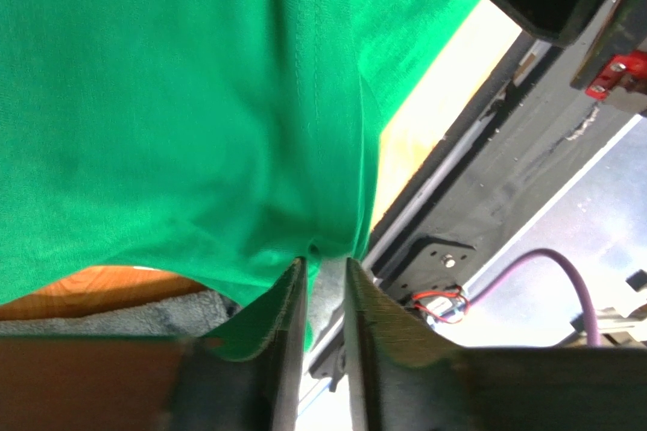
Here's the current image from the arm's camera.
How far ahead, along the approach direction, is the green cloth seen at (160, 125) from the gripper fingers? In cm, please. A rough figure will do. Say it as you would aloud.
Answer: Four centimetres
Is the green cloth on the gripper's line, within 4.4 centimetres?
Answer: No
